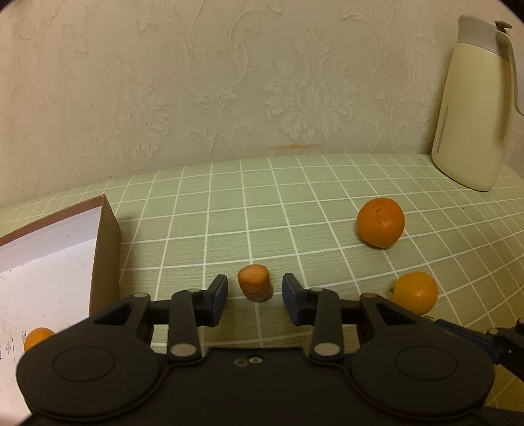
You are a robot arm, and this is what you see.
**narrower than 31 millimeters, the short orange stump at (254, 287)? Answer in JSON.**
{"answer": true}

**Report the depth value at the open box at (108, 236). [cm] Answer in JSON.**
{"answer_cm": 18.1}

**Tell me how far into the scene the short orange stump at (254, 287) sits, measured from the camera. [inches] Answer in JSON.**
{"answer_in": 6.0}

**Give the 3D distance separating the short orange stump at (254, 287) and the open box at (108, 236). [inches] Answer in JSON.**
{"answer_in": 5.2}

